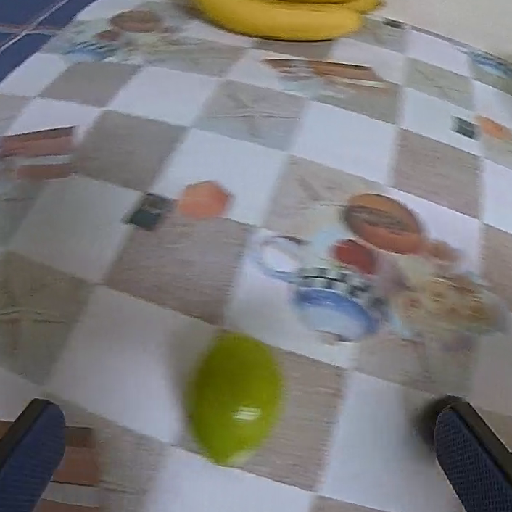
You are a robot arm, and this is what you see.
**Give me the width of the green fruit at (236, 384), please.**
About 3.8 cm, judging by the image.

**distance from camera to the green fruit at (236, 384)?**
It's about 16.8 cm away.

